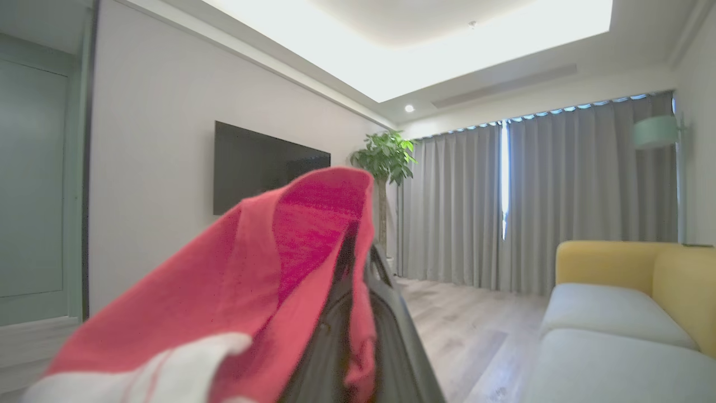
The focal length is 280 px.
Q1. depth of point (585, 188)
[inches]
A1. 109

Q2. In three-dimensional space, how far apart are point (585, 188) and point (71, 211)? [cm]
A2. 471

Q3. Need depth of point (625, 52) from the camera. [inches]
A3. 90

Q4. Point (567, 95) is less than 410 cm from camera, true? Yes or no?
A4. yes

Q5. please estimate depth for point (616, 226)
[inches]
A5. 102

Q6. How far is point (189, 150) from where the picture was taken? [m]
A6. 2.00

